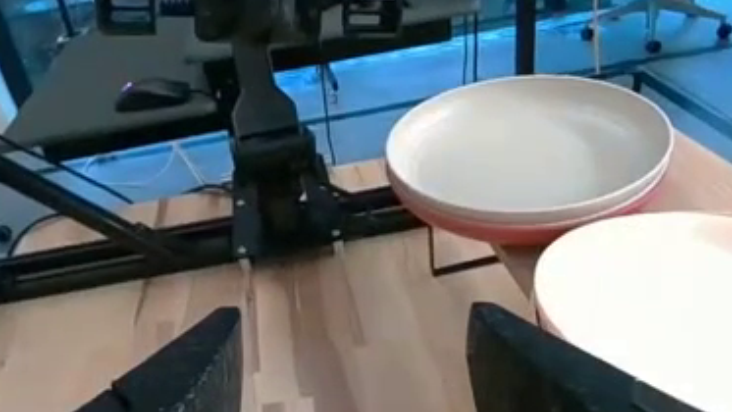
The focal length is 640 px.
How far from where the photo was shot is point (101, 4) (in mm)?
354

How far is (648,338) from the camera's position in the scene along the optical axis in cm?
34.9

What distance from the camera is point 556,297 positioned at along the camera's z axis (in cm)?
35.0

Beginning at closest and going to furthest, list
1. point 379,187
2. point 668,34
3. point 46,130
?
1. point 379,187
2. point 46,130
3. point 668,34

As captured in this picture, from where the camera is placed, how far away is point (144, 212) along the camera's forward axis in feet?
2.742

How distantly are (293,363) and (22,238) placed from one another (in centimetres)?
45.4

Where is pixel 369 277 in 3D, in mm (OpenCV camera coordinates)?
(2, 76, 675)

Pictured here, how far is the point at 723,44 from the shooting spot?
125.38 inches

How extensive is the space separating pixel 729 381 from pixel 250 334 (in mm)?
415

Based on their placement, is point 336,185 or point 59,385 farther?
point 336,185

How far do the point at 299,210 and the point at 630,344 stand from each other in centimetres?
44.0

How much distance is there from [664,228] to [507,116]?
0.568 feet

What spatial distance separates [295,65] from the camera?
0.962 metres

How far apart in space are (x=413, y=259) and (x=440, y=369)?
0.525ft

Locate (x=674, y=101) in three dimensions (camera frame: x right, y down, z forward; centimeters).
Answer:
(125.1, -42.8, 277.0)

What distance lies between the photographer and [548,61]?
3088 mm

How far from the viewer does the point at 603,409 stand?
0.071 meters

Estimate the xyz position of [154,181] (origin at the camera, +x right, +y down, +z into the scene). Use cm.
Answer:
(-31.9, -3.7, 93.1)

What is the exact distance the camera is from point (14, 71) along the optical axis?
328.1 cm

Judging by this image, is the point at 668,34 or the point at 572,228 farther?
the point at 668,34

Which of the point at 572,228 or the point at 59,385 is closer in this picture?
the point at 572,228

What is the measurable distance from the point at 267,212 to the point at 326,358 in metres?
0.206

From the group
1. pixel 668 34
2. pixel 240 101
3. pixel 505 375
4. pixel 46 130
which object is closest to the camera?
pixel 505 375
